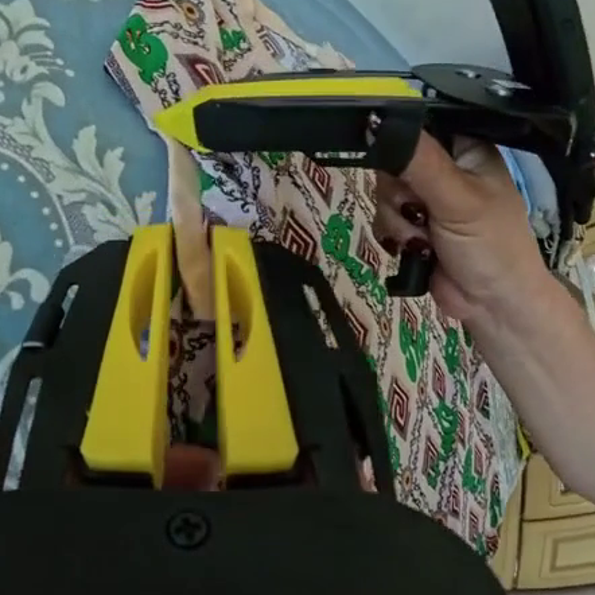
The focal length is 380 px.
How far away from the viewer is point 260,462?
0.07 m

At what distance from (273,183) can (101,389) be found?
0.647ft

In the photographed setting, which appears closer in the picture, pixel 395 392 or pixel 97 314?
pixel 97 314

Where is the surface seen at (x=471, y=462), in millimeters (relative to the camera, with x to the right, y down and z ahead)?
(219, 199, 431)

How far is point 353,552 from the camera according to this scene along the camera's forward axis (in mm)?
53

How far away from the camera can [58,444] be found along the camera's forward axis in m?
0.06

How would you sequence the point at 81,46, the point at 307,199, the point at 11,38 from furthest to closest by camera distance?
the point at 307,199, the point at 81,46, the point at 11,38

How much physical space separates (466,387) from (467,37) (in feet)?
2.56

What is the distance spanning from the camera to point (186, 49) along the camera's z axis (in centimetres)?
19.8

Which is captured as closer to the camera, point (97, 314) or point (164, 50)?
point (97, 314)

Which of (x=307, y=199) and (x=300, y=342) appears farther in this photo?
(x=307, y=199)

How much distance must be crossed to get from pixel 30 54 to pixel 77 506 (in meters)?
0.20

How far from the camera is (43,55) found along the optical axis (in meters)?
0.14

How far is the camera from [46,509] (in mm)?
45

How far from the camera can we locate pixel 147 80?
17.6 cm

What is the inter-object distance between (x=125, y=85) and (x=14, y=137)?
0.07 meters

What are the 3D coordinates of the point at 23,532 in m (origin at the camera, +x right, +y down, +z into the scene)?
(-0.037, 0.038, 0.041)

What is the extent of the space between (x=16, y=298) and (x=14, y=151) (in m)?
0.07

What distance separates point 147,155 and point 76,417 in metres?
0.15

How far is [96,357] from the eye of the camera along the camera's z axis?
73 millimetres

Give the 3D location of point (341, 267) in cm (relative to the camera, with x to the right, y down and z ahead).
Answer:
(3.3, -2.2, 28.4)

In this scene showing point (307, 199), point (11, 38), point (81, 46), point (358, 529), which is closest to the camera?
point (358, 529)

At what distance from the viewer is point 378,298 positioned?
12.59 inches
